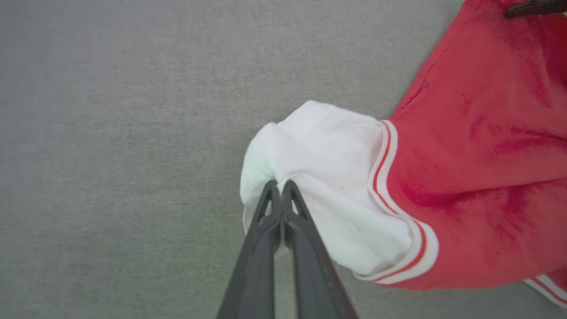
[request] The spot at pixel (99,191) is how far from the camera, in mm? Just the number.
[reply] 144
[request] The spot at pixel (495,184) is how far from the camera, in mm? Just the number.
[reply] 175
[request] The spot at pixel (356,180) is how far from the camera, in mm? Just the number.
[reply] 149
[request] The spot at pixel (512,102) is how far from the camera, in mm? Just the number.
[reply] 204
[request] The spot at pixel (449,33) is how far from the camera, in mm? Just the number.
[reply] 231
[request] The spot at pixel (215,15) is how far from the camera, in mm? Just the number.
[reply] 216
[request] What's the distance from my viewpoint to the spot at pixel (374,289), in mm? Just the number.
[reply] 146
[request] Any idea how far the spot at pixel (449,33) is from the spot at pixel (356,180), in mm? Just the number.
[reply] 220
